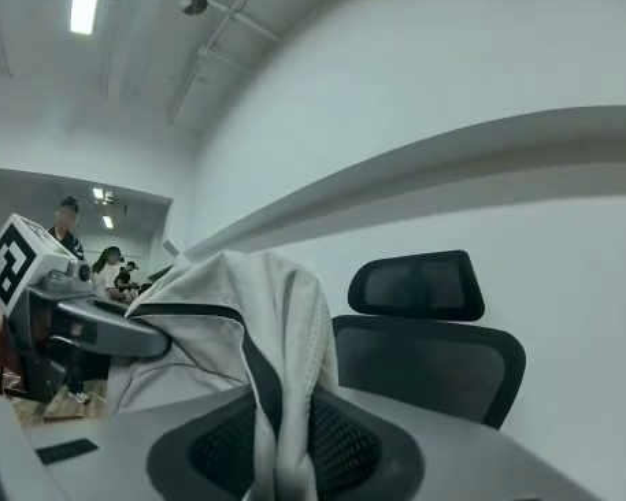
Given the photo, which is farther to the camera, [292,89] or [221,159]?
[221,159]

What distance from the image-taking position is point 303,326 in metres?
0.11

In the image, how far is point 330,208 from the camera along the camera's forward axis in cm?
86.4

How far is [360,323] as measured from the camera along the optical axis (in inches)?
22.35

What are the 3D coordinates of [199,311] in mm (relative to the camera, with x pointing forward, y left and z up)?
(131, 81, -43)

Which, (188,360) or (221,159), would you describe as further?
(221,159)

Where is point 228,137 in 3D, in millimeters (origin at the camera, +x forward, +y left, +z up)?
(1528, 676, 942)

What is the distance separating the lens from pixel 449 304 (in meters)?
0.42

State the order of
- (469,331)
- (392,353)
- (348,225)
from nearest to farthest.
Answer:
1. (469,331)
2. (392,353)
3. (348,225)

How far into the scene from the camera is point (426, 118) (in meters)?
0.48

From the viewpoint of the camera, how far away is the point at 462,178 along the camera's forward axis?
0.54m

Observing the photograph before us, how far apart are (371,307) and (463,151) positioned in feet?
1.67

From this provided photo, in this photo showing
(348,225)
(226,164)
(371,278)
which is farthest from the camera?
(226,164)

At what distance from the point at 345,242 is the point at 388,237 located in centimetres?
16.7

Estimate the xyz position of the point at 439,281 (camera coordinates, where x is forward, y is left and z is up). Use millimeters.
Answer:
(457, -303, -68)

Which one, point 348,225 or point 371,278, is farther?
point 348,225

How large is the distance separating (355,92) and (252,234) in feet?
3.06

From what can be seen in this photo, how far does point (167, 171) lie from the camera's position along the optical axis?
198.0 cm

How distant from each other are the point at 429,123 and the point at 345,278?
0.54 metres

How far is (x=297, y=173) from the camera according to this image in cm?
80.3

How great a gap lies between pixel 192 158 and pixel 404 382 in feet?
9.44

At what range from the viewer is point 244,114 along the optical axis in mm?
1385

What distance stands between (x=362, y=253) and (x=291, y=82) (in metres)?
1.03
